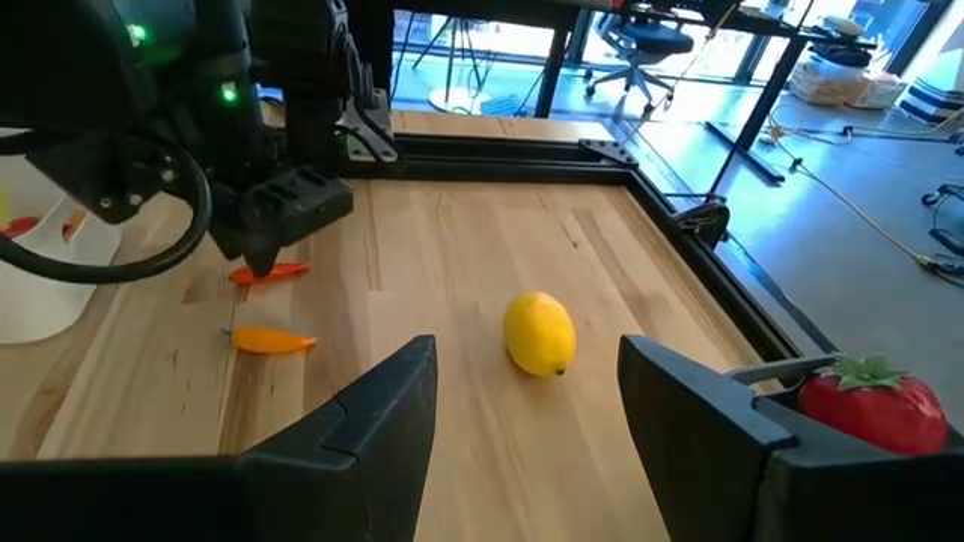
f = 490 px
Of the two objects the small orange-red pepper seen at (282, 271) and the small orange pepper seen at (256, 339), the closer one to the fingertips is the small orange pepper.
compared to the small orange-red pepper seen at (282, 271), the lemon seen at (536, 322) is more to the right in this shot.
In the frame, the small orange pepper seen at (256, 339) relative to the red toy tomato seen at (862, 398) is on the left.
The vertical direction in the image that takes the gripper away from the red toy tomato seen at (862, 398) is up.
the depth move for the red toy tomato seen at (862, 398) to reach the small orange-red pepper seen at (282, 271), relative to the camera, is farther
